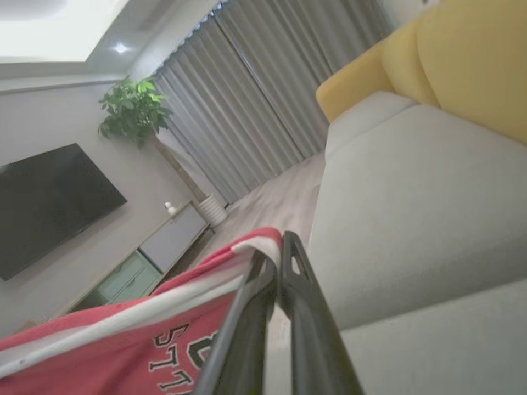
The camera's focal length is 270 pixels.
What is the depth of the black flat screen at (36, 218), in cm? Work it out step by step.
Actual span ≈ 70.6 cm
Edge pixels: (2, 166), (55, 248)
Span in the image = √((55 − 2)² + (248 − 166)²) = 98 px
Depth = focal length × actual span / span in the image = 270 × 70.6 / 98 = 194.5 cm
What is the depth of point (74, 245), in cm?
215.8
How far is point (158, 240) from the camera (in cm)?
248.9
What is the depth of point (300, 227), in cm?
178.1
